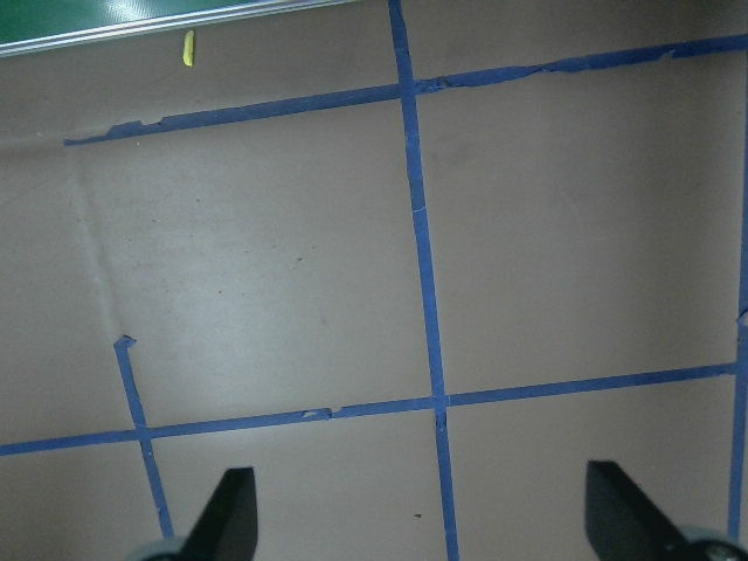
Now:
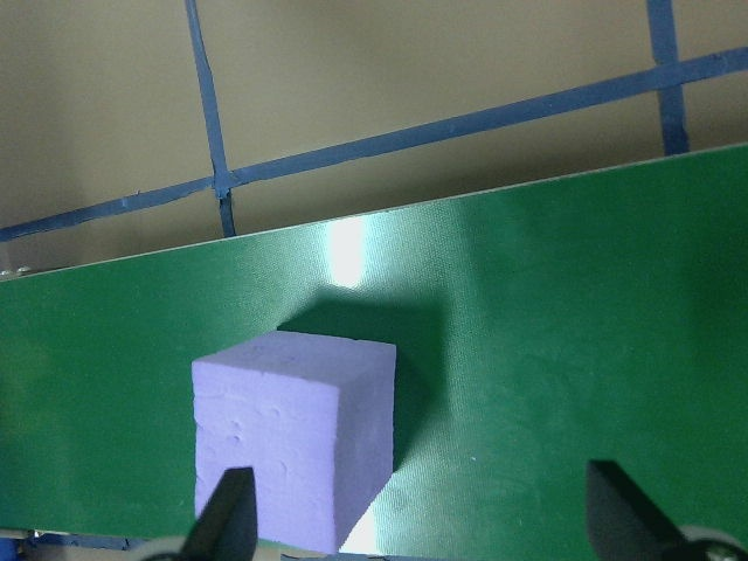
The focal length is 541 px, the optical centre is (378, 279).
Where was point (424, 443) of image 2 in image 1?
out of view
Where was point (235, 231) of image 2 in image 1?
out of view
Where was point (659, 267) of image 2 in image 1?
out of view
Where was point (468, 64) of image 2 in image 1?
out of view
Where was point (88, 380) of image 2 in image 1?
out of view
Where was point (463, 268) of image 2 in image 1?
out of view
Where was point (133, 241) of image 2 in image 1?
out of view
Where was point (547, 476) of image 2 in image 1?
out of view
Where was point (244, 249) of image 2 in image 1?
out of view
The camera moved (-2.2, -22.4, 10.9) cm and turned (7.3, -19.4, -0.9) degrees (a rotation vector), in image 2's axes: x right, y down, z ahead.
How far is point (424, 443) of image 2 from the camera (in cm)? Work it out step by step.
Match in image 1: out of view, so can't triangulate
Depth by eye ≈ 22.5 cm
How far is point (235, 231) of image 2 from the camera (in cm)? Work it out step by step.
Match in image 1: out of view, so can't triangulate
Depth by eye ≈ 33.2 cm
